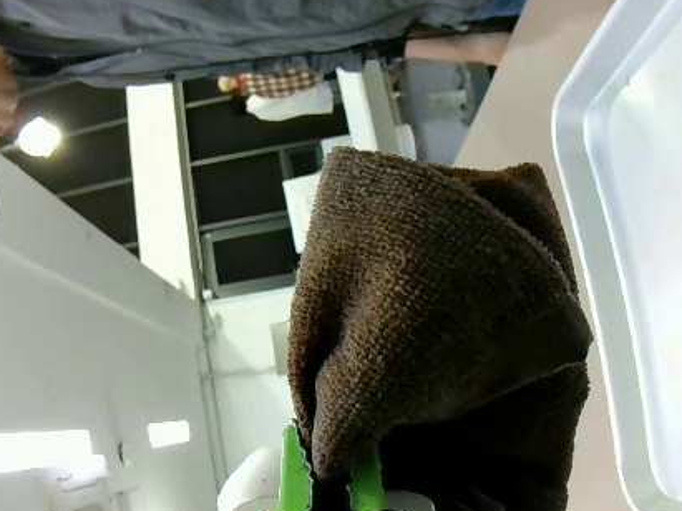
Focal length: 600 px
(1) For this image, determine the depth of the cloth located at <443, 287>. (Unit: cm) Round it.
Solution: 11cm
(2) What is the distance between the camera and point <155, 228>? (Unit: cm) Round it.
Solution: 572cm
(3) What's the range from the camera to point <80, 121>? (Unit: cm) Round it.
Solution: 589cm
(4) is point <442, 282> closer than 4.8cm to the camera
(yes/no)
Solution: No
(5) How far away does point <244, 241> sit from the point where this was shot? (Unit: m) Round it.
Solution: 6.00m
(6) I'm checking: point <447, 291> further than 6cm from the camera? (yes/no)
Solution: Yes
